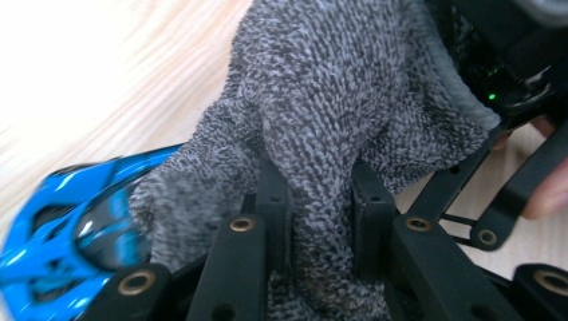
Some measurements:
Q1. Is the camera closer to the grey knitted cloth at pixel (335,100) than to the point at (236,157)?
A1. Yep

Q2. Looking at this photo, is the point at (327,220) or the point at (188,50) farther from where the picture was taken?
A2. The point at (188,50)

Q3. Judging by depth only, is the point at (528,244) nearer to the viewer than the point at (465,80)?
A3. Nope

Q4. From where this photo was taken, how far away is the point at (50,241)? [cm]
A4. About 11 cm

Q5. Kindly provide the distance between the grey knitted cloth at pixel (335,100) and the point at (465,80). [cm]
A5. About 5 cm

Q6. Quick one: depth of the point at (215,113)? [cm]
A6. About 11 cm

Q7. What distance is there between the point at (327,220) and the point at (188,50)? [cm]
A7. About 17 cm

